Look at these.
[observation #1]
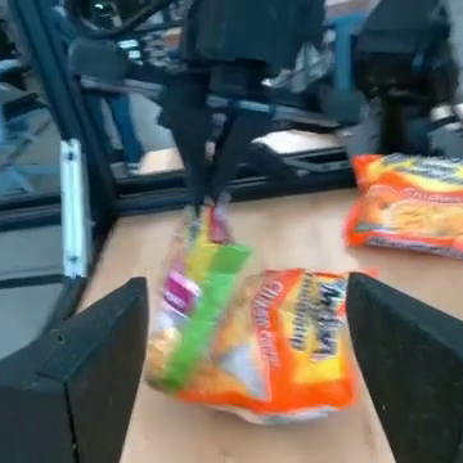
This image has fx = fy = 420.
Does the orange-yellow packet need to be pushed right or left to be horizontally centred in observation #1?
Left.

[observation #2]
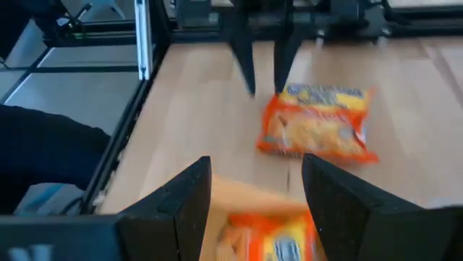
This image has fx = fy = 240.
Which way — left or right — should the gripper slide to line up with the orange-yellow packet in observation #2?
Right.

